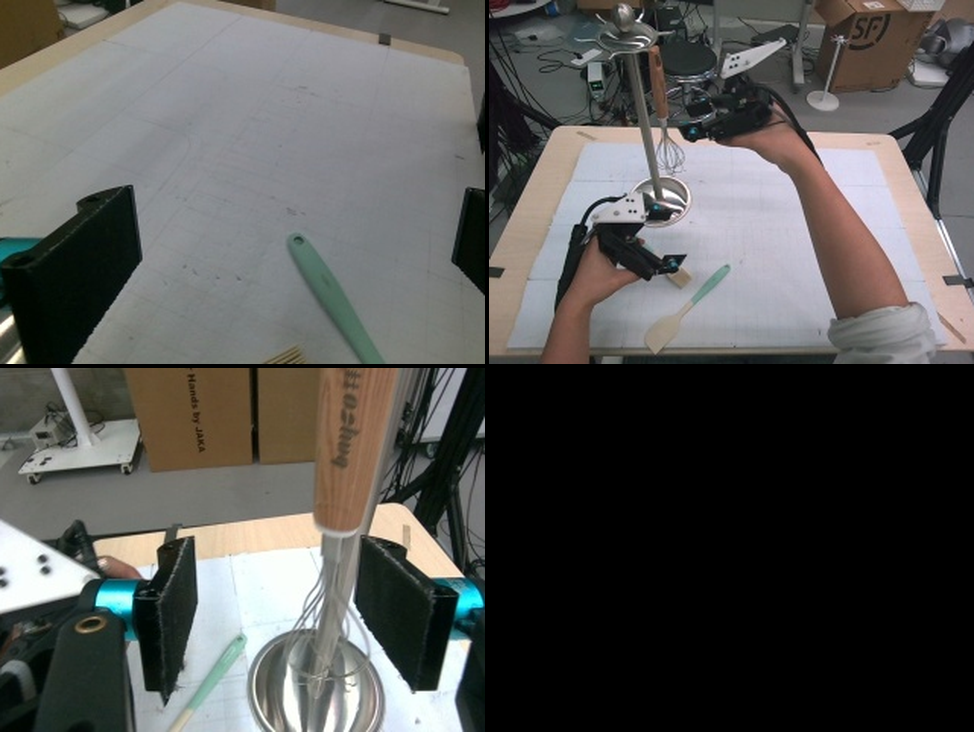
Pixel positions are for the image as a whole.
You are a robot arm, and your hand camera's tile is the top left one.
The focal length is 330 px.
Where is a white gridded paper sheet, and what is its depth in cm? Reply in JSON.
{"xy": [246, 127], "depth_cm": 35.1}
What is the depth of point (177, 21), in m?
0.529
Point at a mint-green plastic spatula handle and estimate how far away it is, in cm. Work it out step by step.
Location: (329, 293)
Opposite edges: (323, 309), (344, 294)
Apparent size = sqrt((344 - 323)^2 + (309 - 294)^2) = 26 px
Physical size: about 1.8 cm
Depth = focal length * physical size / apparent size = 330 * 1.8 / 26 = 22.8 cm
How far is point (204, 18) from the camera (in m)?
0.546
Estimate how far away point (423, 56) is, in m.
0.509
